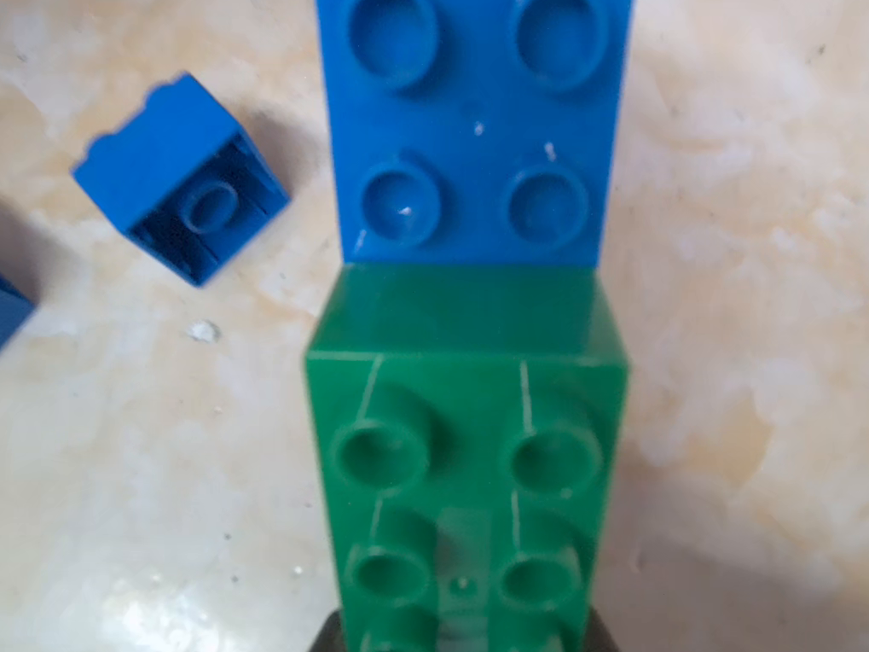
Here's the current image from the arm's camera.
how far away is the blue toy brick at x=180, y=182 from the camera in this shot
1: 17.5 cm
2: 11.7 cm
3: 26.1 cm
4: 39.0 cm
2

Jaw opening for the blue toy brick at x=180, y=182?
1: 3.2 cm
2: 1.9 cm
1

